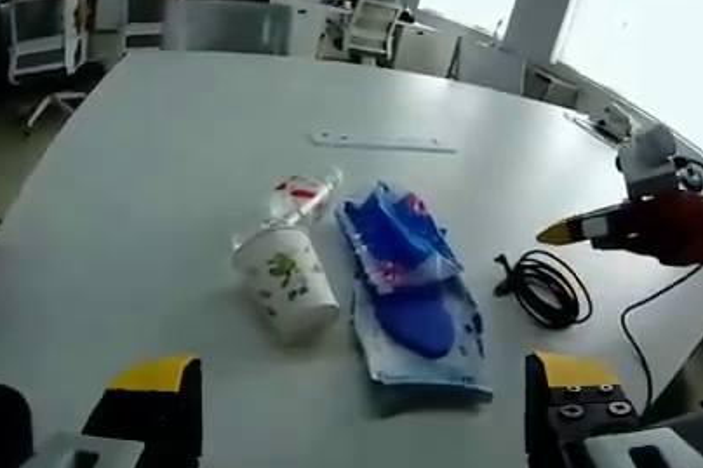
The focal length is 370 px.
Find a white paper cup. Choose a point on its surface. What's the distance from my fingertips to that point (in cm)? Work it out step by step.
Where the fingertips would meet: at (356, 343), depth ~ 12.4 cm
White paper cup: at (277, 263), depth ~ 28.0 cm
Ahead = object depth - fingertip depth = 28.0 - 12.4 = 15.6 cm
Right of the fingertips ~ -6.5 cm
Down from the fingertips ~ -0.2 cm
Distance = sqrt(ahead**2 + right**2 + down**2) = sqrt(15.6**2 + (-6.5)**2 + (-0.2)**2) = 16.9 cm
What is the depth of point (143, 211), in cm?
36.2
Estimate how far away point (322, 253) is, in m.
0.383
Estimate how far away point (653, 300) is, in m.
0.439
